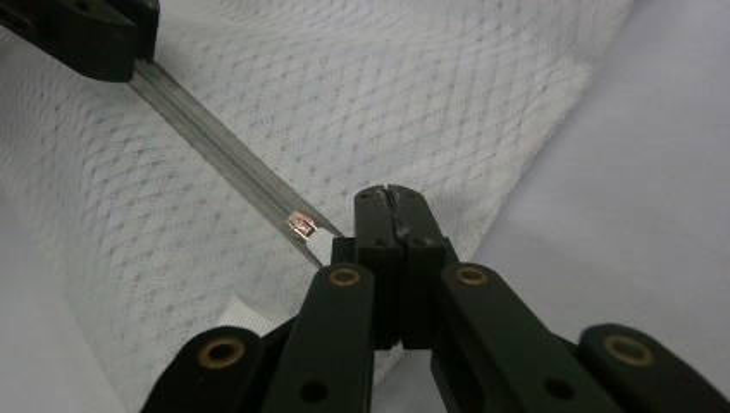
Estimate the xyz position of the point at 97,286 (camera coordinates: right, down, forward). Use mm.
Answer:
(-100, 30, 139)

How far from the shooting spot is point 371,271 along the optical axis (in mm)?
74

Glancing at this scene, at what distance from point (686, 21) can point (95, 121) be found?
22.8cm

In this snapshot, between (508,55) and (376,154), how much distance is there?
59 millimetres

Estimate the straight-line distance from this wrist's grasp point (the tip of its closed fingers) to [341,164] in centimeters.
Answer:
3.5

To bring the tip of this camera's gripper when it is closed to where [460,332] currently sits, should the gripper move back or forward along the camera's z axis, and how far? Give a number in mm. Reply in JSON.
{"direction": "back", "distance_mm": 53}

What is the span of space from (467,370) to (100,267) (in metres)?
0.140

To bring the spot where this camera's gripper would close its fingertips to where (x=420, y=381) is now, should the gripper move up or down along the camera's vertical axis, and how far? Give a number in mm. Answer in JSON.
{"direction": "down", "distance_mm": 40}

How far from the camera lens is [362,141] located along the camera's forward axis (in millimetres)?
136

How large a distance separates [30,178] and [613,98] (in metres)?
0.243

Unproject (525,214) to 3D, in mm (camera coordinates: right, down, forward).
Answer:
(48, 2, 110)

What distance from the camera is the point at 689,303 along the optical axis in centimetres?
9.1

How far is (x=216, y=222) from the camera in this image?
0.452 feet

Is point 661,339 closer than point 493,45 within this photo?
Yes

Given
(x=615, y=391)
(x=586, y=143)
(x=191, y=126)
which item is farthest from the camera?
(x=191, y=126)

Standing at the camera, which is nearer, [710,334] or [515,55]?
[710,334]

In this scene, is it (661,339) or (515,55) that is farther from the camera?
(515,55)

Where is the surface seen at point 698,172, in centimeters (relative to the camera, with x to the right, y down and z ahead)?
(9.1, -0.9, 10.2)

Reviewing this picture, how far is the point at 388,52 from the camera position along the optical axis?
14.8 centimetres

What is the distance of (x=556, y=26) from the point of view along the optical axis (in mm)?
131

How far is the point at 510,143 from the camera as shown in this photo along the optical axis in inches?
4.72

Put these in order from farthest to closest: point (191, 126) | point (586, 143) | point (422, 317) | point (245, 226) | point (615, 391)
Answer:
point (191, 126)
point (245, 226)
point (586, 143)
point (422, 317)
point (615, 391)

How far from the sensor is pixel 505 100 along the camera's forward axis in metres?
0.126

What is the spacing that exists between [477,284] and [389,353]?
0.149 feet

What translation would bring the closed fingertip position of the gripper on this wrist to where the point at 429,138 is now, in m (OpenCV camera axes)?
(0.014, -0.030, 0.016)

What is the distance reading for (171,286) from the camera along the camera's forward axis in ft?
0.432

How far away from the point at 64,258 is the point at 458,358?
16.3 cm
